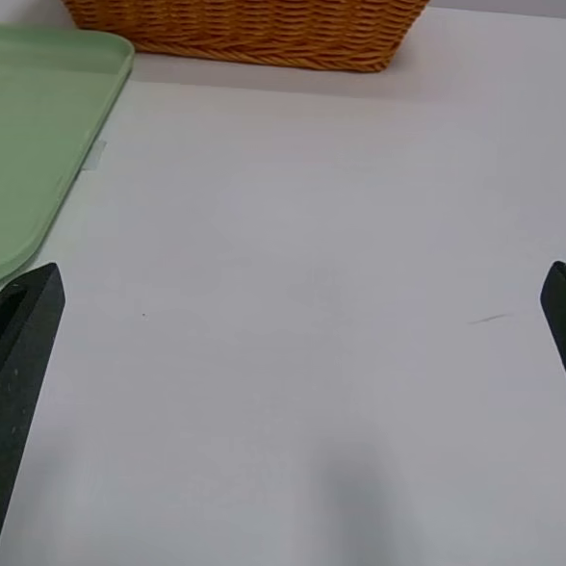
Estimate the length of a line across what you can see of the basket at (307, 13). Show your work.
Physical size ~ 23.5 cm
Edge pixels: (72, 15), (417, 15)
Apparent size = 417 - 72 = 345 px
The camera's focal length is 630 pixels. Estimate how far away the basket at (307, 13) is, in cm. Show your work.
Depth = focal length * physical size / apparent size = 630 * 23.5 / 345 = 42.9 cm
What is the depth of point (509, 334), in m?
0.25
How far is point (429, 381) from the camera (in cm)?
23.3
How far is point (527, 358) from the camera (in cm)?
24.5
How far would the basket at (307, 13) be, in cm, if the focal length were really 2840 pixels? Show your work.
Depth = focal length * physical size / apparent size = 2840 * 23.5 / 345 = 193.4 cm
